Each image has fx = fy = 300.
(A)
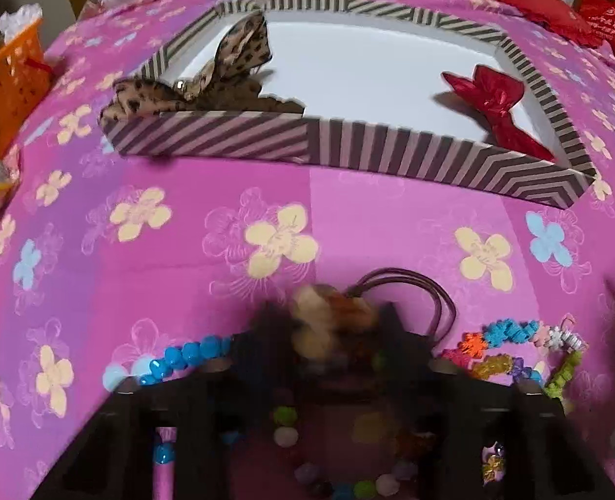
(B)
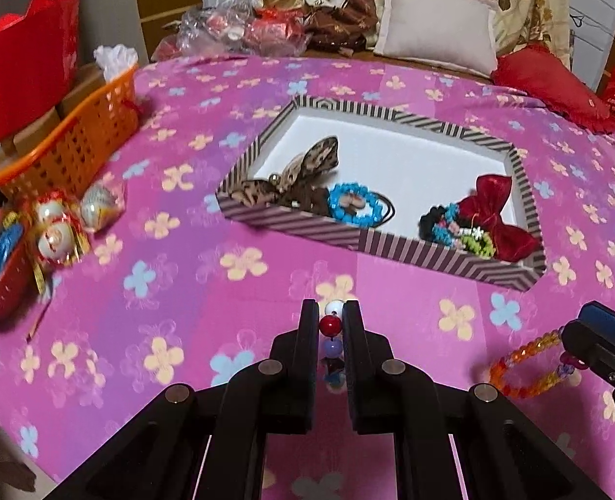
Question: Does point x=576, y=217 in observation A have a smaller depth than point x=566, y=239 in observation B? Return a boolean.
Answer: true

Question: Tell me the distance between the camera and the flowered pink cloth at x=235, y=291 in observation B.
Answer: ~260mm

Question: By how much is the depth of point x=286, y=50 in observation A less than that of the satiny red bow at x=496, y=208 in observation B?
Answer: 40mm

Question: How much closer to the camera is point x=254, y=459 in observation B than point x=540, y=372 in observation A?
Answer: 55mm

